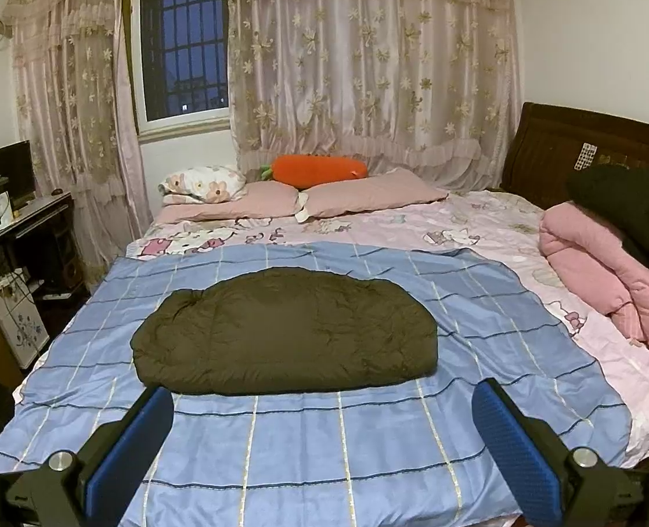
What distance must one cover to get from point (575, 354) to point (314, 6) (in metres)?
1.898

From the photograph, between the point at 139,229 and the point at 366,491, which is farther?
the point at 139,229

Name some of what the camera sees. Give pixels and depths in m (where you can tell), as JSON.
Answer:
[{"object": "pink quilt", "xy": [644, 287]}, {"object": "orange carrot cushion", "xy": [318, 171], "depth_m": 1.824}, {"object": "wooden headboard", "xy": [620, 148]}]

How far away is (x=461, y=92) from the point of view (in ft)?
5.880

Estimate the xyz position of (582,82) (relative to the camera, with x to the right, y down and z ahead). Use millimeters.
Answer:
(1305, -943, 1291)

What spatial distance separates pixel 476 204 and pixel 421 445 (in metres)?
1.496

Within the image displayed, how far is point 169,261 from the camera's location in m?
1.199

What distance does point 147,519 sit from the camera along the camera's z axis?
38.0 cm

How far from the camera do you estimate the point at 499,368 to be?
664mm

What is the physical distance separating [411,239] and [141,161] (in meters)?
1.556

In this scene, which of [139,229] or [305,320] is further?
[139,229]

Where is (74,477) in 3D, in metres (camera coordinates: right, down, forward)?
(-0.060, 0.050, 0.058)

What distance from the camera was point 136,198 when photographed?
1869 millimetres

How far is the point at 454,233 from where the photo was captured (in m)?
1.342

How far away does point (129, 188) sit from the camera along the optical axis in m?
1.822

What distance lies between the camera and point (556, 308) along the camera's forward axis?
0.831 metres

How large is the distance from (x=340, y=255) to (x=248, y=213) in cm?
62.3

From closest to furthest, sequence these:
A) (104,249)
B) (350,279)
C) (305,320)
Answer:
(305,320) < (350,279) < (104,249)
